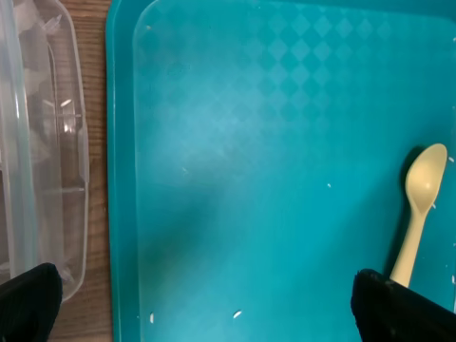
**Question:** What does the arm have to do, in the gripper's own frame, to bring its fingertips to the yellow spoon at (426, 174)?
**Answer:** Shift 6.7in to the right, 1.4in down and 5.7in forward.

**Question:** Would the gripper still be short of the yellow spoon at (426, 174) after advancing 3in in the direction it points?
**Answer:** yes

